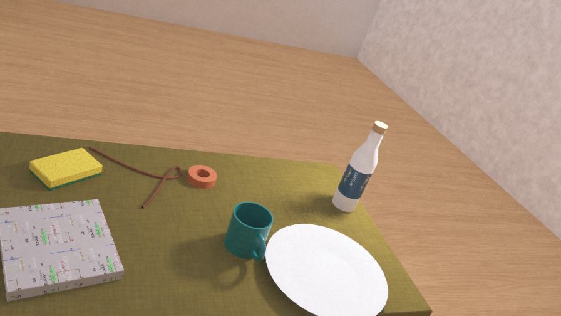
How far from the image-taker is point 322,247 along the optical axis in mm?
963

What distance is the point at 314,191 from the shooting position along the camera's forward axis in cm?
114.5

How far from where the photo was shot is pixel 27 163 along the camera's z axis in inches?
35.74

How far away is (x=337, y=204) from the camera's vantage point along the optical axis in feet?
3.65

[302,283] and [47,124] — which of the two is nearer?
[302,283]

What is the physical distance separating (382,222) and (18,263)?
191.8cm

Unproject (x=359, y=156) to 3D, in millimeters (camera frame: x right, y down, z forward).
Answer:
(181, -4, 1048)

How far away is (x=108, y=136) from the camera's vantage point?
226.0 centimetres

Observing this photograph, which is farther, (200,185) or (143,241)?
(200,185)

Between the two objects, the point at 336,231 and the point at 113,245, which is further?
the point at 336,231

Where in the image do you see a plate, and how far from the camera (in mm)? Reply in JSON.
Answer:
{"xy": [325, 271], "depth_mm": 904}

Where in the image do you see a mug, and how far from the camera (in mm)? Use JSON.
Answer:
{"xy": [246, 236], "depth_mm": 843}

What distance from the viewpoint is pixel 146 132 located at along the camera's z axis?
2.39m

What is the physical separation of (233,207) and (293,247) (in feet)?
0.53

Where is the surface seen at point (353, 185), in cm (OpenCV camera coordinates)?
(17.1, 6.4, 107.4)

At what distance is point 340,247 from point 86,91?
81.78 inches

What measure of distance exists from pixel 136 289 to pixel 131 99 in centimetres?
207.7

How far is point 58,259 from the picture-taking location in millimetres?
714

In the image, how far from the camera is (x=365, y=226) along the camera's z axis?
108.4 centimetres
